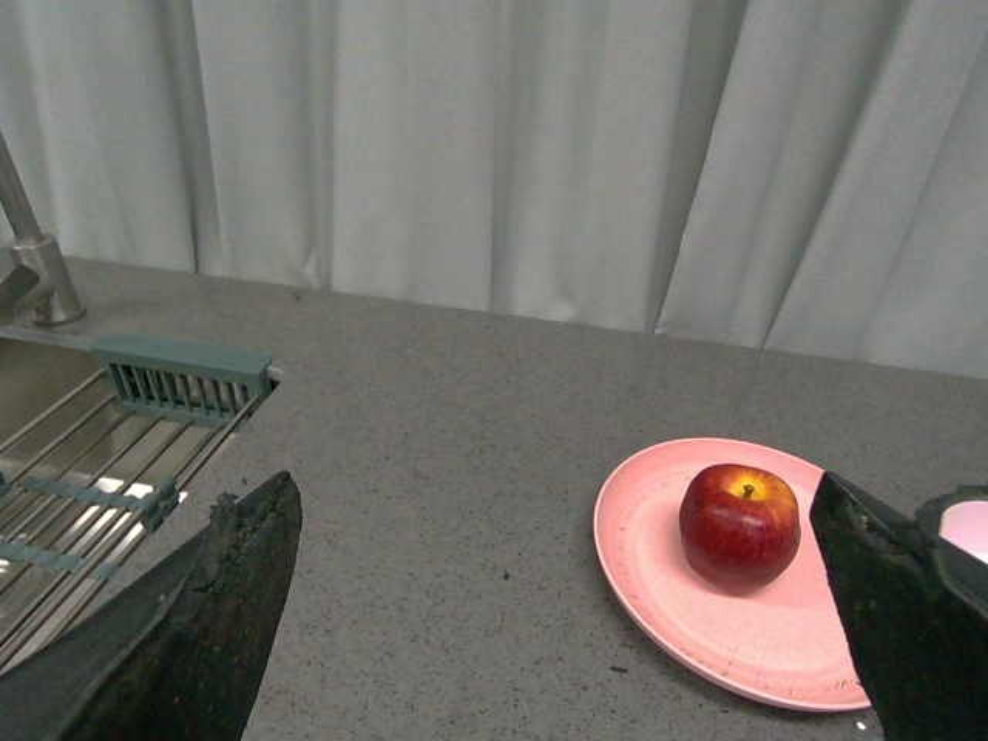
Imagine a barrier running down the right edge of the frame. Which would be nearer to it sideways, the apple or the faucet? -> The apple.
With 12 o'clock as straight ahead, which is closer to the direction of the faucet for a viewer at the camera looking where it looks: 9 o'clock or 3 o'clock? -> 9 o'clock.
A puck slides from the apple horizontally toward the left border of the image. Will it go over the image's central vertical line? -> Yes.
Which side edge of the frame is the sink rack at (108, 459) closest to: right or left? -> Left.
